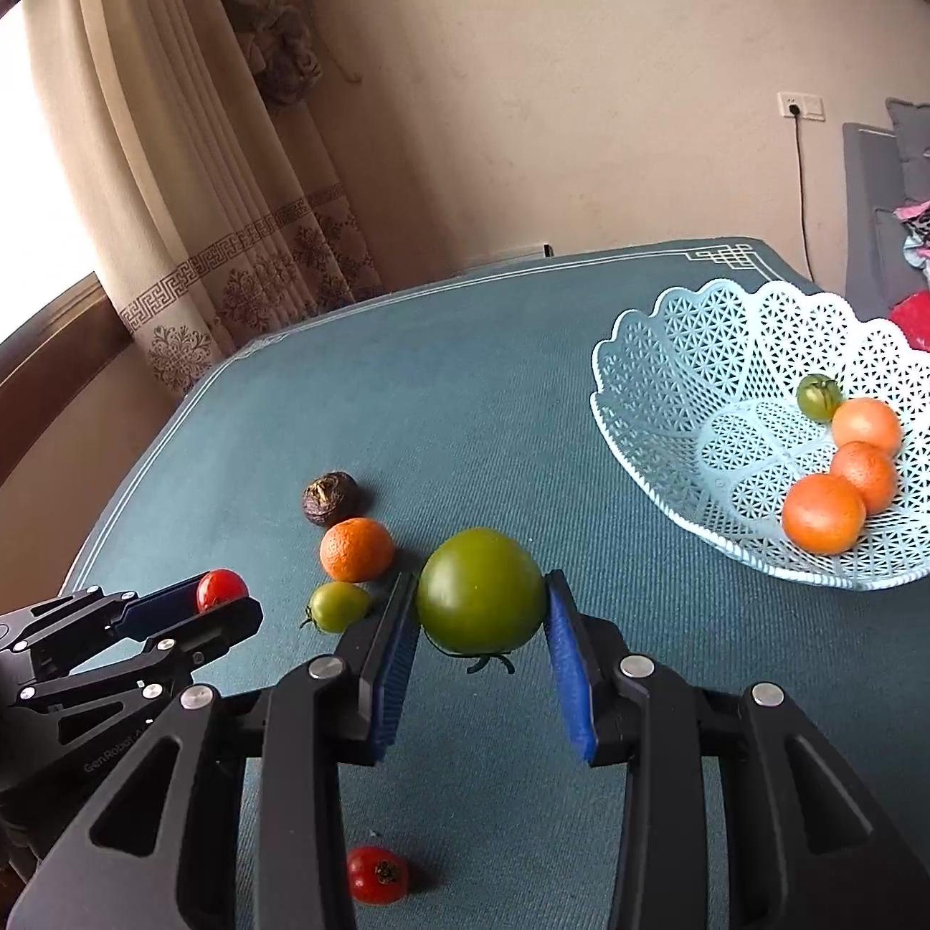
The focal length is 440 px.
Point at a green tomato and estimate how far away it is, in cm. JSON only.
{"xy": [479, 601], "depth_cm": 10.0}
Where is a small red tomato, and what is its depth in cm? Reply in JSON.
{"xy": [220, 585], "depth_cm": 15.9}
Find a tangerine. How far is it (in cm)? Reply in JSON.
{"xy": [822, 517], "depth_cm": 14.2}
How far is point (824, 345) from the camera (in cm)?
21.0
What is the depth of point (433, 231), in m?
1.30
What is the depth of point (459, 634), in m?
0.10
